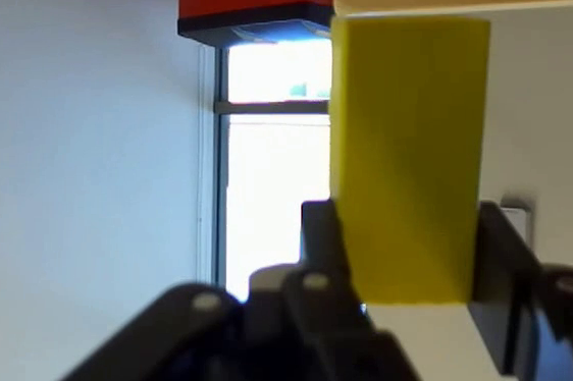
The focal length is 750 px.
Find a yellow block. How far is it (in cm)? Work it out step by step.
Location: (411, 147)
Edges: (397, 306), (412, 17)
Size in pixels = sqrt((412 - 397)**2 + (306 - 17)**2) = 289 px
Real size ~ 6.1 cm
Distance = focal length * real size / size in pixels = 750 * 6.1 / 289 = 15.8 cm
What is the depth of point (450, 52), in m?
0.154
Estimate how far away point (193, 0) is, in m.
2.220
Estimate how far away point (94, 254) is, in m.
2.463
